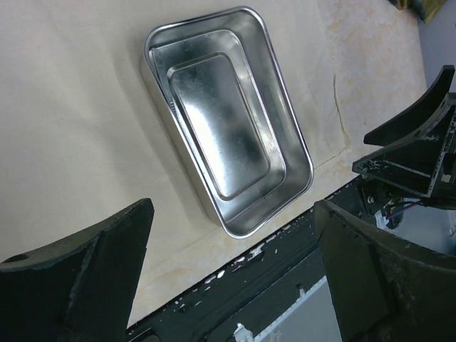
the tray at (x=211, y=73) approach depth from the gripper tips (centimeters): 23.1
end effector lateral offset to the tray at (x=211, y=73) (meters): left 0.028
